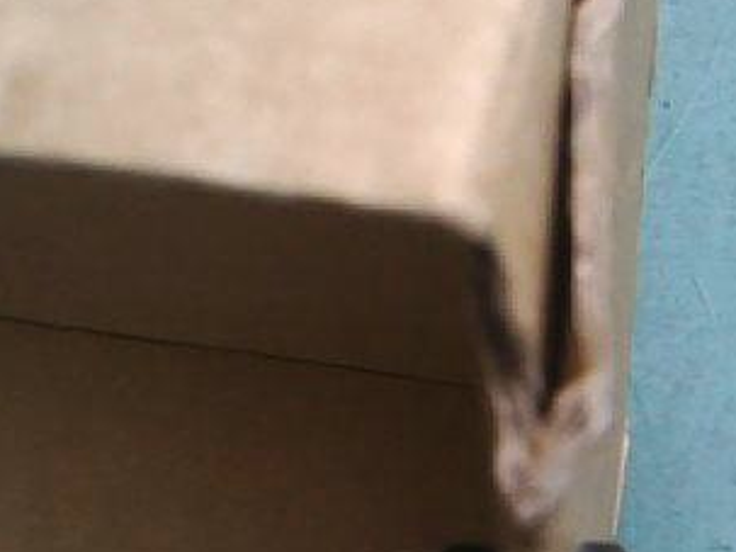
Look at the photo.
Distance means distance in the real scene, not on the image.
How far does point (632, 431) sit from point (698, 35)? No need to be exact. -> 12 cm
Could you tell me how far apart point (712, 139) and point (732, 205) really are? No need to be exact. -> 2 cm
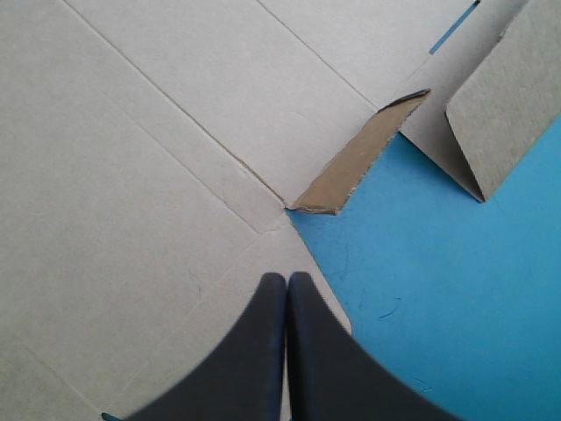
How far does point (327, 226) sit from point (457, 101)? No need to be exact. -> 12 cm
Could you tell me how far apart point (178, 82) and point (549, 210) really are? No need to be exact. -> 29 cm
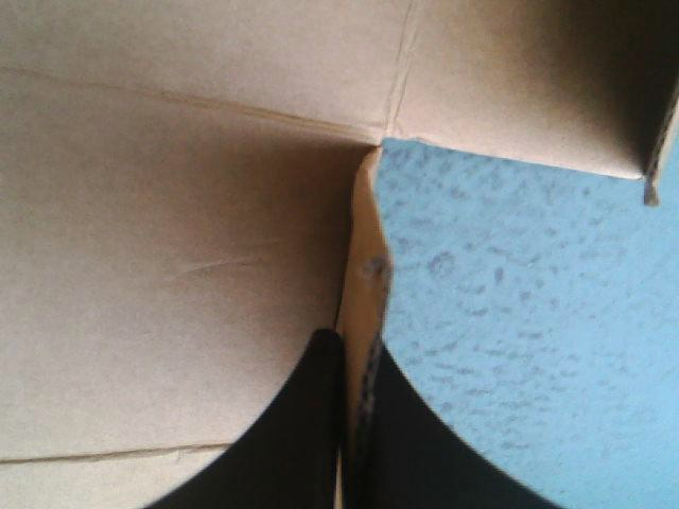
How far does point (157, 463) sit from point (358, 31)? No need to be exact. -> 13 cm
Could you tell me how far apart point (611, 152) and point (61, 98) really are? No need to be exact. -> 16 cm
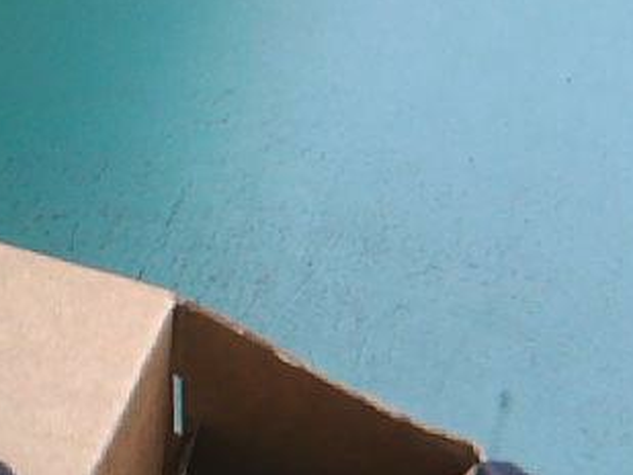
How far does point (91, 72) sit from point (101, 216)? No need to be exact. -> 10 cm
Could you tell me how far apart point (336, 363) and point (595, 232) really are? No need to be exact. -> 17 cm
